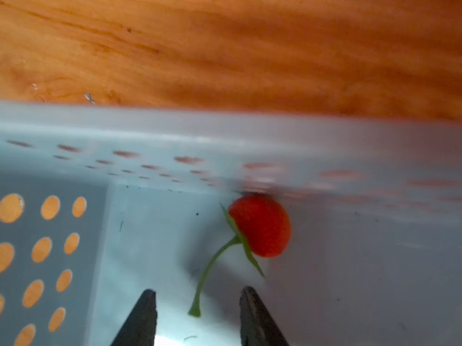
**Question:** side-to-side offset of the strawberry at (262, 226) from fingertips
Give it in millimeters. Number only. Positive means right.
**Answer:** 26

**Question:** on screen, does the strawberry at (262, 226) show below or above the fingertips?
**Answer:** above

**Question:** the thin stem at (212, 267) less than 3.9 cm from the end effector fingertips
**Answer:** yes

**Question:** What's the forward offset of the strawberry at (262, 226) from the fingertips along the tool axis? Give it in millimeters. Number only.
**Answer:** 23

